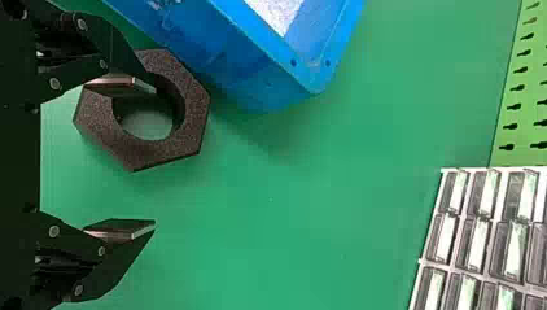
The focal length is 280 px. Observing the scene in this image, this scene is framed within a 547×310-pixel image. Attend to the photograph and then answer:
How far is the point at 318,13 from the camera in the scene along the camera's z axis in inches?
10.96

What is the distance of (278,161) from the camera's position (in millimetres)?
316

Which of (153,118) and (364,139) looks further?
(364,139)

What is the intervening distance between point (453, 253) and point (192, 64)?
0.427 m

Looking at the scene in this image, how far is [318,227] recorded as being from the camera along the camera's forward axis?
0.340 m

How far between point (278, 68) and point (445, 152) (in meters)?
0.420

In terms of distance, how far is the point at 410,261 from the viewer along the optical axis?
1.402 feet

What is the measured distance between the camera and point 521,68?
0.618 metres

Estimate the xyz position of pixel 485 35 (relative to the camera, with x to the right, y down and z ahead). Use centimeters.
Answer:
(45.7, -25.8, 59.7)

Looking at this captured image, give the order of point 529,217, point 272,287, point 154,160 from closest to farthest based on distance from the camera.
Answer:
point 154,160, point 272,287, point 529,217

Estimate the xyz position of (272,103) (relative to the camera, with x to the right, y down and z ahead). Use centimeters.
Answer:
(-0.1, -4.7, 25.3)

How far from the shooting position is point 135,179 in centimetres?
24.0

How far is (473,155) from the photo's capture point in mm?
540

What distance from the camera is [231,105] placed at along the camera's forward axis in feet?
0.955

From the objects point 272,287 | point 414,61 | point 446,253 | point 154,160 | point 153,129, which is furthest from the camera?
point 414,61

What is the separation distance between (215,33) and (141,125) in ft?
0.344

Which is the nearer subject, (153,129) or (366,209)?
(153,129)

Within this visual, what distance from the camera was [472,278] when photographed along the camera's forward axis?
0.360m

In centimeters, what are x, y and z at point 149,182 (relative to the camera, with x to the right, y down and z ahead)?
(-10.9, 2.4, 24.6)

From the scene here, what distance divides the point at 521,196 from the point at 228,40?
1.373 ft

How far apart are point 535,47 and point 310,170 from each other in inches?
25.99

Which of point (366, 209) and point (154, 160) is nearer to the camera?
point (154, 160)

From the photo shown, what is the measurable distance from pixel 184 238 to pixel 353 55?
317 mm
